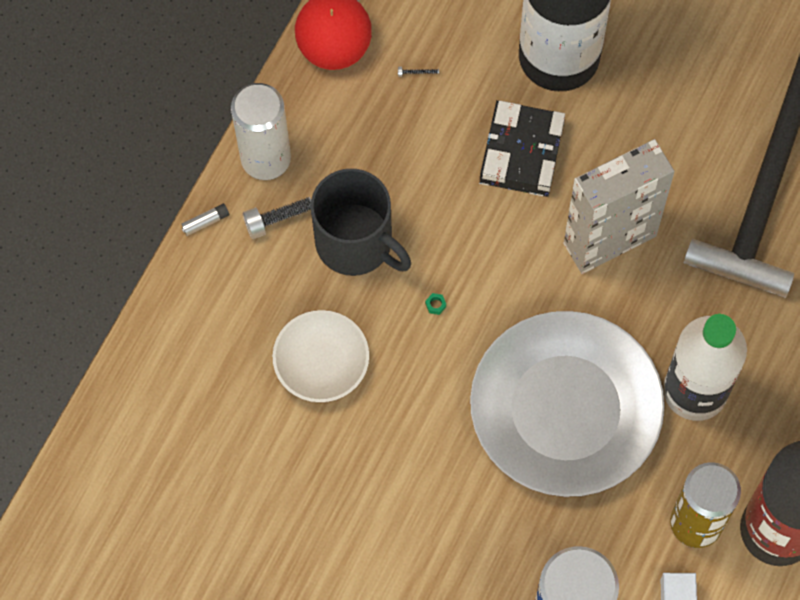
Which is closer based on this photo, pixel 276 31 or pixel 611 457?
pixel 611 457

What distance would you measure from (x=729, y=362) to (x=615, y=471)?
18.0 centimetres

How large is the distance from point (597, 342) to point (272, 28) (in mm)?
1046

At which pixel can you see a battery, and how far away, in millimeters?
(205, 219), 2287 millimeters

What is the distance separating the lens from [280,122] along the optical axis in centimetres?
220.4

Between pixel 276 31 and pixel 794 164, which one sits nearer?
pixel 794 164

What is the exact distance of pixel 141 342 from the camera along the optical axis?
7.404 feet

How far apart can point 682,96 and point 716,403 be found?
361 mm

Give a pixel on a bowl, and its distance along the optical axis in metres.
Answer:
(320,356), 2.246 metres

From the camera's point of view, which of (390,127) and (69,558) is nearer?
(69,558)

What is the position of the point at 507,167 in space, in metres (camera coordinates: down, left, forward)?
(-0.138, -0.112, 2.289)

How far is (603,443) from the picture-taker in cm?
221.3

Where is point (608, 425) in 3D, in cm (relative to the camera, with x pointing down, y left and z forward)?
(12.6, -21.0, 221.9)

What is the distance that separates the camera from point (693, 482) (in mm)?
2065

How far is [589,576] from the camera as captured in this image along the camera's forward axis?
2.060m

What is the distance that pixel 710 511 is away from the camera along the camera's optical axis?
2.055 meters

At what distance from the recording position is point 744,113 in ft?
7.671

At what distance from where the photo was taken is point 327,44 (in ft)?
7.536

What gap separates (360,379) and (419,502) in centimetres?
13.7
